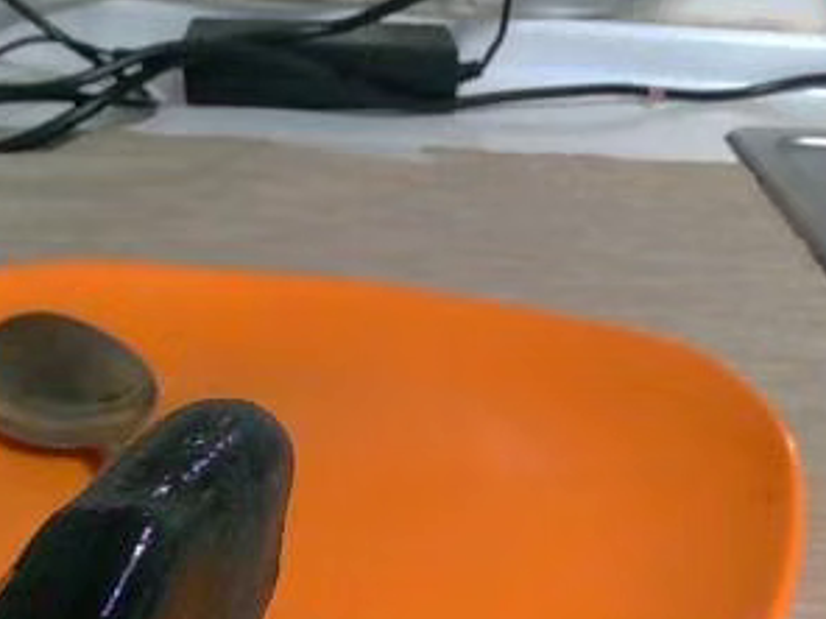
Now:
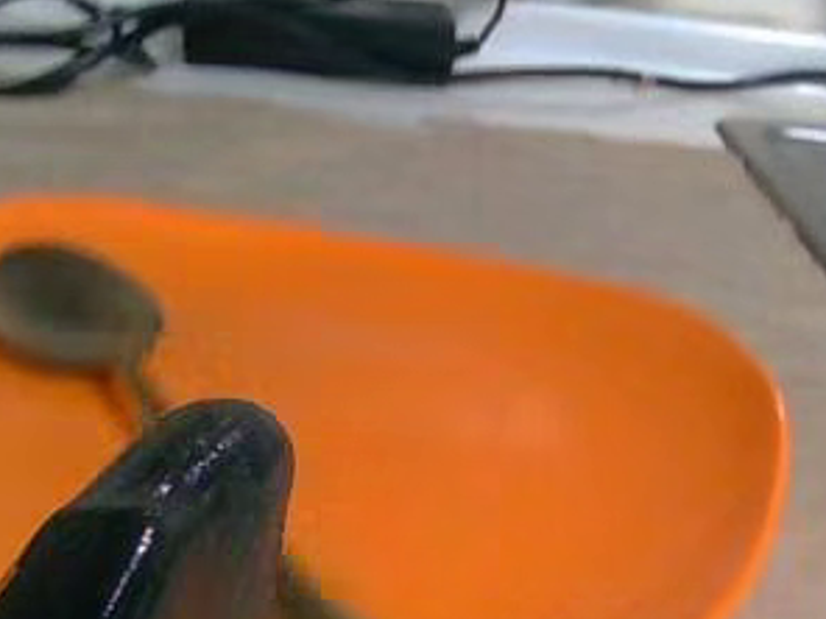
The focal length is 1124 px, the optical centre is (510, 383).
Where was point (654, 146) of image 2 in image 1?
[664, 164]
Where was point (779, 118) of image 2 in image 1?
[793, 126]
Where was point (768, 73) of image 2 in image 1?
[781, 79]
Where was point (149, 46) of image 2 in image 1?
[150, 88]
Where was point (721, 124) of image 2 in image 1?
[732, 135]
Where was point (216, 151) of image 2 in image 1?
[216, 197]
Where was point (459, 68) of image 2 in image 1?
[463, 93]
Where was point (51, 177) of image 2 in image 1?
[50, 234]
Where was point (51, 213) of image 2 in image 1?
[44, 279]
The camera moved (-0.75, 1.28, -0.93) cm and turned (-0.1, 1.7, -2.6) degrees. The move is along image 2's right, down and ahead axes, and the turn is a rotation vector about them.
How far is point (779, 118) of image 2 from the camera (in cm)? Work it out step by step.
In image 1: (793, 126)
Lens distortion: small
With the camera's turn undone = (793, 126) rotated by (0.1, -1.7, 2.6) degrees = (769, 138)
Disparity in y = 138 - 118 = 20 px
Pixels from centre = 138 - 383 = -245 px
Depth = (focal length * move down - pixels from centre * move ahead) / disparity = (1124 * 1.28 - (-245) * (-0.93)) / 20 = (1438.72 - 227.85) / 20 = 1210.87 / 20 = 60.5 cm
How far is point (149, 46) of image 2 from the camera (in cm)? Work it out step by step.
In image 1: (150, 88)
Lens distortion: small
With the camera's turn undone = (150, 88) rotated by (0.1, -1.7, 2.6) degrees = (127, 66)
Disparity in x = 127 - 149 = -22 px
Pixels from centre = 127 - 510 = -383 px
Depth = (focal length * move right - pixels from centre * move ahead) / disparity = (1124 * (-0.75) - (-383) * (-0.93)) / (-22) = (-843 - 356.19) / (-22) = -1199.19 / (-22) = 54.5 cm
